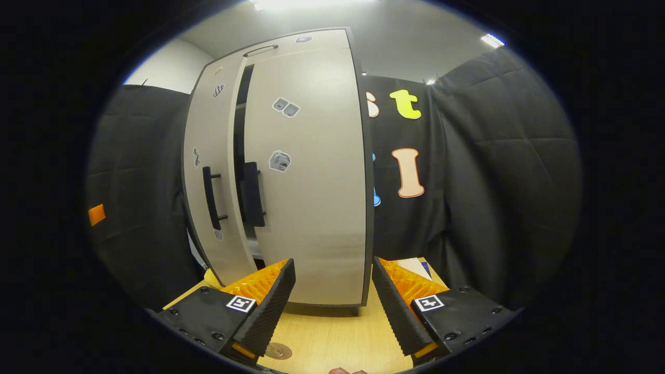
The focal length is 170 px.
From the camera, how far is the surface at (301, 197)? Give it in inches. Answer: 12.4
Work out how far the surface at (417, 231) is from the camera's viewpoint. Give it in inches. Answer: 34.2
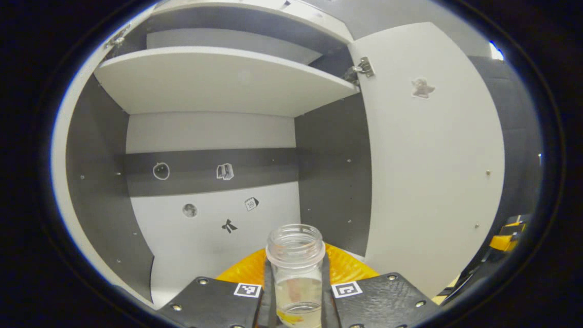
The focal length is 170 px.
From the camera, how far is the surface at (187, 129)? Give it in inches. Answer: 14.0
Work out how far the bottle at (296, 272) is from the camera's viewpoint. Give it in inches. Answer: 3.5
